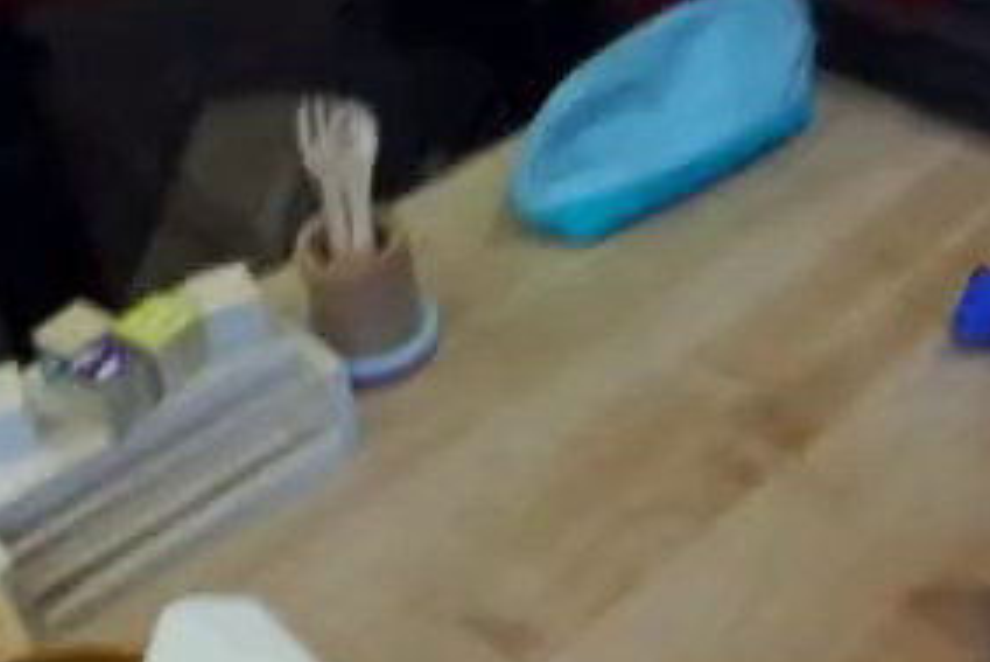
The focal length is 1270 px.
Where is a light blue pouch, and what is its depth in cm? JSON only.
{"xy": [690, 96], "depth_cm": 76.0}
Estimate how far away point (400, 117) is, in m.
2.600
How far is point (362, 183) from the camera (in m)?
0.658
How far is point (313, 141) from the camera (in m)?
0.656
